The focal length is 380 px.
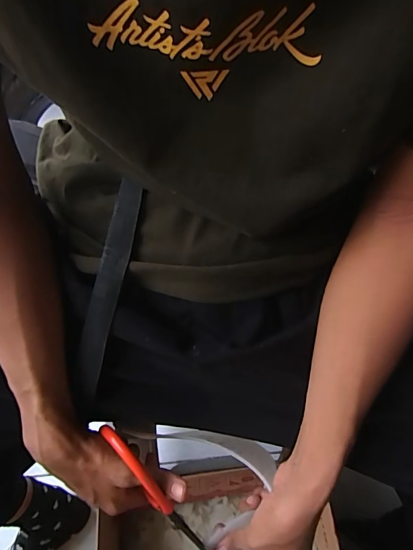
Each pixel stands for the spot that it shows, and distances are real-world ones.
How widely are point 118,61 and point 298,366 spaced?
267 millimetres

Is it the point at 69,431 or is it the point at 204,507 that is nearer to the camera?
the point at 69,431

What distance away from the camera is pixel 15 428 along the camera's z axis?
1.215ft

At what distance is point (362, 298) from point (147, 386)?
0.198 metres

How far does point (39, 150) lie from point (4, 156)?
3.36 inches

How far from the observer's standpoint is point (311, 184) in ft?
0.783

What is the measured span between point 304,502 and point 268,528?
4.4 centimetres

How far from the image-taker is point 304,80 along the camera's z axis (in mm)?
204

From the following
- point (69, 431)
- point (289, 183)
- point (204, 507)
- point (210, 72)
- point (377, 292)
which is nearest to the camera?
point (210, 72)

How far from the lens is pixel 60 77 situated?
0.658ft

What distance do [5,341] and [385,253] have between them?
0.301m

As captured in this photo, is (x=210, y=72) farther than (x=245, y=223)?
No

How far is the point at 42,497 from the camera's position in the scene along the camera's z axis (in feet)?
1.962

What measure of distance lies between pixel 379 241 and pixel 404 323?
62mm

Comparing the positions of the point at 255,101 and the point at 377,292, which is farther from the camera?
the point at 377,292

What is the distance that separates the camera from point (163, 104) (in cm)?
22.3

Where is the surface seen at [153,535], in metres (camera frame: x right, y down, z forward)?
(-0.083, 0.408, 0.584)

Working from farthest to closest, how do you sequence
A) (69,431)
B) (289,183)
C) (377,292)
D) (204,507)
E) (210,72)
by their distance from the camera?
1. (204,507)
2. (69,431)
3. (377,292)
4. (289,183)
5. (210,72)

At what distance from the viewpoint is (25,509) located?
56.6cm

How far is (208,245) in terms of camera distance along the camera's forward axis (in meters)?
0.296

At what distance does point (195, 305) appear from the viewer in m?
0.326

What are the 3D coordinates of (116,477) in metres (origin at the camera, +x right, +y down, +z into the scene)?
(-0.079, 0.178, 0.328)

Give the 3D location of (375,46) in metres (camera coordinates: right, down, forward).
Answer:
(0.079, -0.106, 0.178)
